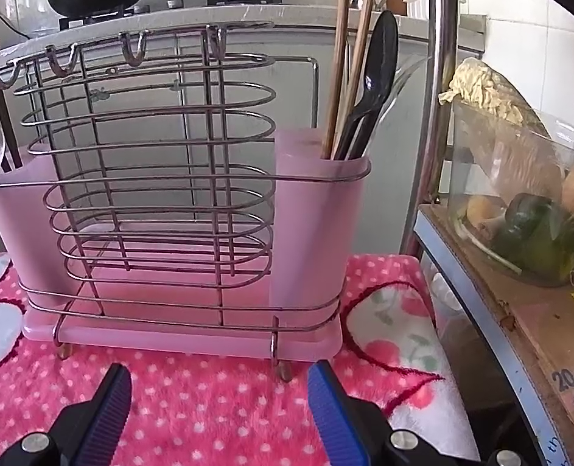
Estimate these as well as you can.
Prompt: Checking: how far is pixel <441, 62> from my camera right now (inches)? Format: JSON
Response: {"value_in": 16.0}

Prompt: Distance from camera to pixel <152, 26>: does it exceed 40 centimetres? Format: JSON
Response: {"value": true}

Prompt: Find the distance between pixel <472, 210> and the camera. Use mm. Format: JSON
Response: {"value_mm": 413}

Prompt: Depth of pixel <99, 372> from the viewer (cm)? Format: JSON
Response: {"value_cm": 26.0}

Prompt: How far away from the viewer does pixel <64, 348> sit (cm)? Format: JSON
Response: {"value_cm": 27.1}

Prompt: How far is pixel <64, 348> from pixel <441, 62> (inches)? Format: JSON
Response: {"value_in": 20.3}

